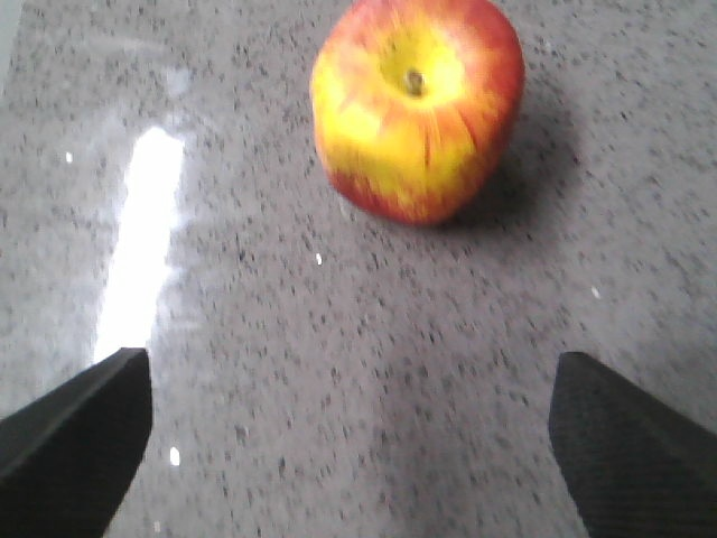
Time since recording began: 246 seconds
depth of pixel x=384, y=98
154 mm
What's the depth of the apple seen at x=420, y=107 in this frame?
156 mm
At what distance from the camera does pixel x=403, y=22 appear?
159 mm
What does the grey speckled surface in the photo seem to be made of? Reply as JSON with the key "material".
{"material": "stone"}
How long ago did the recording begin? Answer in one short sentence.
The recording began 246 seconds ago.
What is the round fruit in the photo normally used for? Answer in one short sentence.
It is normally eaten as food.
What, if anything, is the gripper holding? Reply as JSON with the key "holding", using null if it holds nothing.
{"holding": null}
